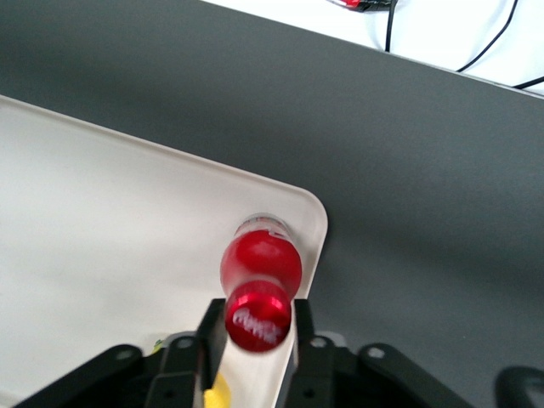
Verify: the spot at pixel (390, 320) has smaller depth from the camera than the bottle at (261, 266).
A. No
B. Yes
A
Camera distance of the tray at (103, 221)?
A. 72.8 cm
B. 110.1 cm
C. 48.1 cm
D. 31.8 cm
D
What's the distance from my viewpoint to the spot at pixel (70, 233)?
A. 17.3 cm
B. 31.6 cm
B
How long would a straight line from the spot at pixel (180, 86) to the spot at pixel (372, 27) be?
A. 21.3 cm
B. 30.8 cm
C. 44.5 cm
A
